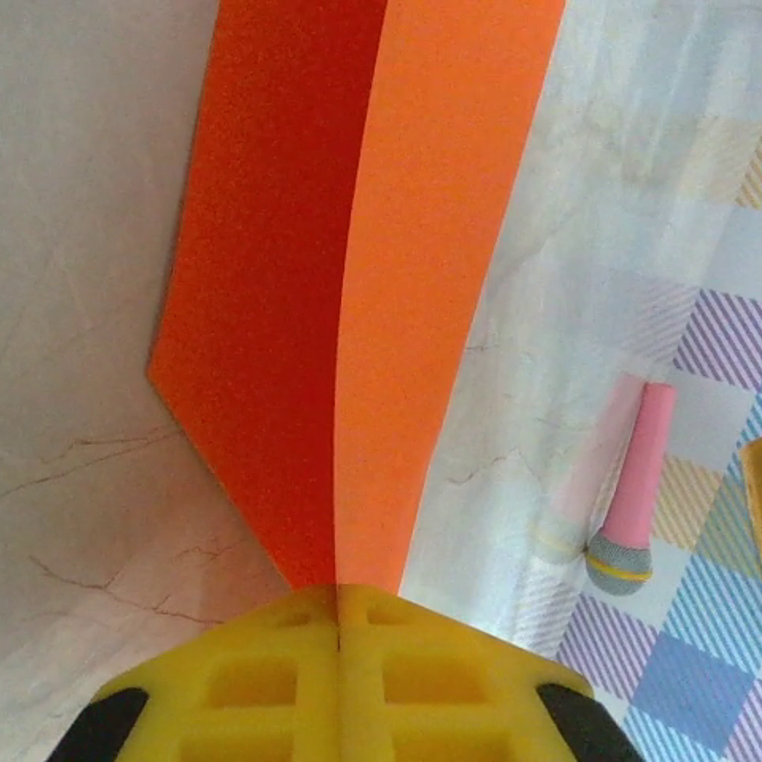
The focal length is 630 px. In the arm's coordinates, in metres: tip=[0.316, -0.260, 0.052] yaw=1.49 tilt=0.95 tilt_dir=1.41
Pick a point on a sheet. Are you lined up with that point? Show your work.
Sheet: pixel (310, 286)
Going straight down, the gripper lands at: (187, 531)
Gap right in the image ≈ 0.004 m
Gap up in the image ≈ 0.049 m
Image right, in the arm's axes = (cos(yaw), sin(yaw)) = (cos(1.49), sin(1.49)) = (0.081, 0.997)
Image up, in the arm's axes = (-sin(yaw), cos(yaw)) = (-0.997, 0.081)
Move = gap right · image right + gap up · image up = 0.004 · (0.081, 0.997) + 0.049 · (-0.997, 0.081) = (-0.049, 0.008) m
Target = tip + move = (0.316, -0.260) + (-0.049, 0.008) = (0.267, -0.252) m
Distance to move = √((-0.049)² + 0.008²) = 0.050 m
Lined up (within 0.02 m)? 0.050 ≥ 0.02, so no
